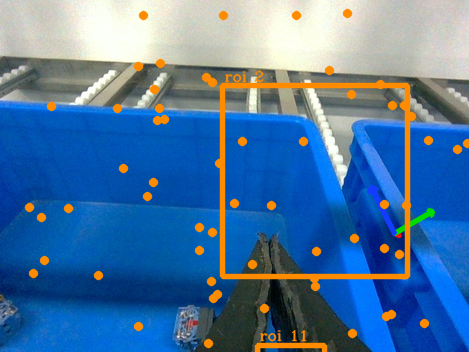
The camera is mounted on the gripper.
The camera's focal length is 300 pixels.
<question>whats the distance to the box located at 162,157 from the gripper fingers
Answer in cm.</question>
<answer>Something like 32.4 centimetres.</answer>
